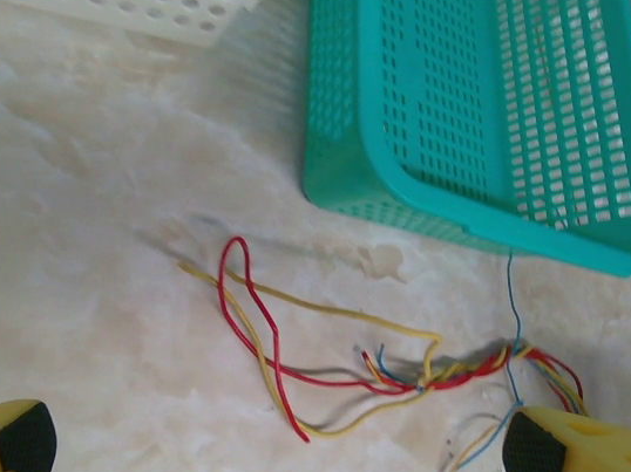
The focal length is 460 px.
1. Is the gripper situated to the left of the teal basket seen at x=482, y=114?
Yes.
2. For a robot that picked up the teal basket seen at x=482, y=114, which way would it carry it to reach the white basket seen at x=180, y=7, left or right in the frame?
left
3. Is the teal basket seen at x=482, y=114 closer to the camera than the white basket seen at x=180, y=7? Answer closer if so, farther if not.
farther
